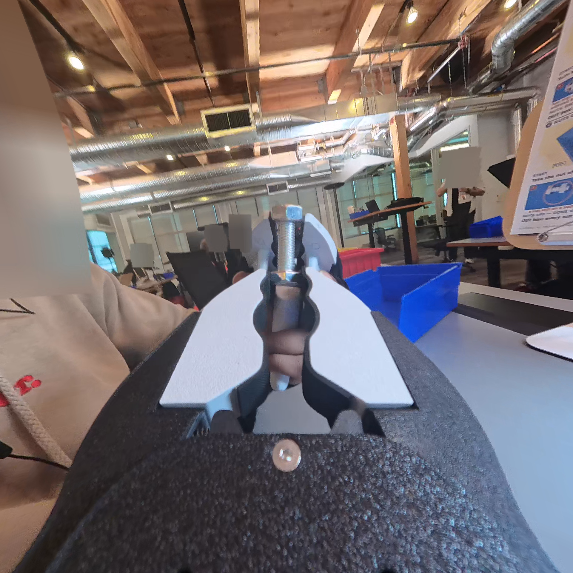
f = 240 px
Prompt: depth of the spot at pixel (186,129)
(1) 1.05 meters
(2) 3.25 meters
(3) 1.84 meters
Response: (2) 3.25 meters

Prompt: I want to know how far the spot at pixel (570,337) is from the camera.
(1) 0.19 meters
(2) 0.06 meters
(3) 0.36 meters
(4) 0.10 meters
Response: (3) 0.36 meters

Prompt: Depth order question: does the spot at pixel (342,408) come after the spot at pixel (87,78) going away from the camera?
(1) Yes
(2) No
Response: (2) No

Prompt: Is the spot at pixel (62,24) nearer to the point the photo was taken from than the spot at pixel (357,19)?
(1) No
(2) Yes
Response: (2) Yes

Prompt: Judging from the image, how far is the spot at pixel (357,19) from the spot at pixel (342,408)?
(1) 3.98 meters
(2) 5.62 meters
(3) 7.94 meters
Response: (1) 3.98 meters

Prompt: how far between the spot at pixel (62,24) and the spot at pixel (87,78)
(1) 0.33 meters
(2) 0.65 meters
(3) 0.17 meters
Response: (2) 0.65 meters

